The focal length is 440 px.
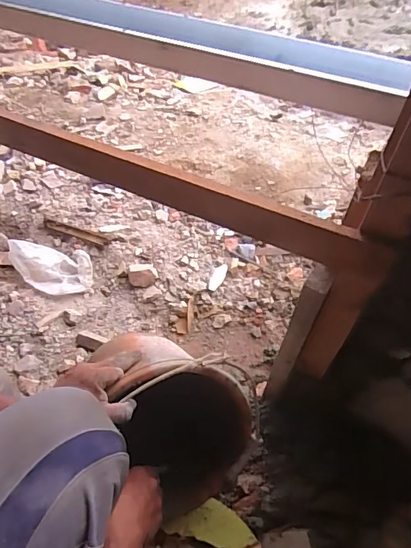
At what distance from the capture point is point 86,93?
1.514m

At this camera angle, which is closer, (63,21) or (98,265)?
(63,21)

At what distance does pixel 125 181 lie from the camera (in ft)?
1.861

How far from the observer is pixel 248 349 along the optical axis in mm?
923

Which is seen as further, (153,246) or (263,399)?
(153,246)

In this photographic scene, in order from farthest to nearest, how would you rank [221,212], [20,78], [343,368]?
[20,78], [343,368], [221,212]

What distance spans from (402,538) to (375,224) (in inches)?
18.16

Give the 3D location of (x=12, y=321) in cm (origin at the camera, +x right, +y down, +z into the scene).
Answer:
(-42.6, 10.5, 91.7)

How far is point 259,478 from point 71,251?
0.671 meters

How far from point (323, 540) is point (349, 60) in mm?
659

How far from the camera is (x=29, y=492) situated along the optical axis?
12.99 inches

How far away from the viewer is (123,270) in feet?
3.289

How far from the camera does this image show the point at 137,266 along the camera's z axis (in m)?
0.993

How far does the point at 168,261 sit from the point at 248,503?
54.8 cm

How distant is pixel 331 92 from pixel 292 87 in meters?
0.043

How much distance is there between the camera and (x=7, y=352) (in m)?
0.873

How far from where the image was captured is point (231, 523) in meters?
0.663

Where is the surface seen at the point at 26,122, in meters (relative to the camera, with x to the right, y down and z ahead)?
(-0.238, -0.197, 0.574)

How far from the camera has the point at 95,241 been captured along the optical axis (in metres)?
1.047

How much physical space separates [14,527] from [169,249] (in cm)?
78.6

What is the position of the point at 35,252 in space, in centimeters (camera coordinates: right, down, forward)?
(-40.2, -5.0, 100.0)

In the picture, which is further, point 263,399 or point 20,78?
point 20,78

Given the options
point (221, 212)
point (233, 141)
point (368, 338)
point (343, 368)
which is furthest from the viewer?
point (233, 141)
